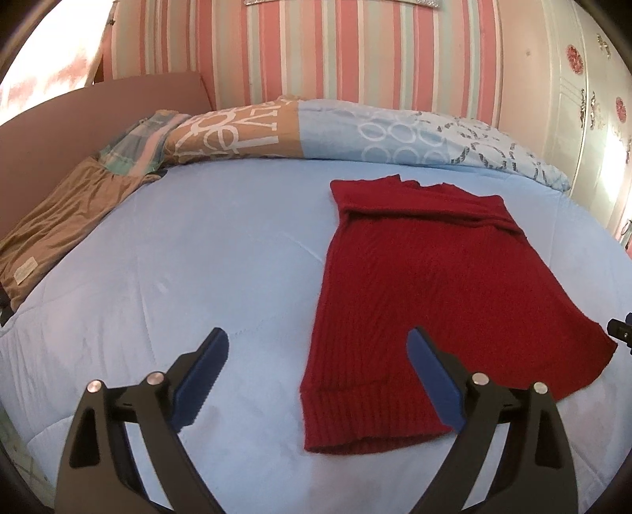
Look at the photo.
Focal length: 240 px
Prompt: What's the z-distance of the light blue bedspread located at (x=197, y=256) from the camera? Answer in cm.
Response: About 34.6 cm

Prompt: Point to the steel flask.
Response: Not in view

